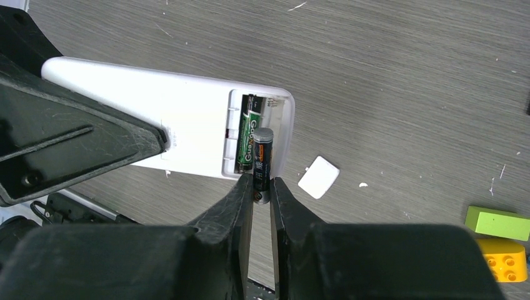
What distance along the pointing axis separates the jaws from the green block (centimetres)? Leave out the unit.
=> 4.5
The green block right of the gripper?
=> Yes.
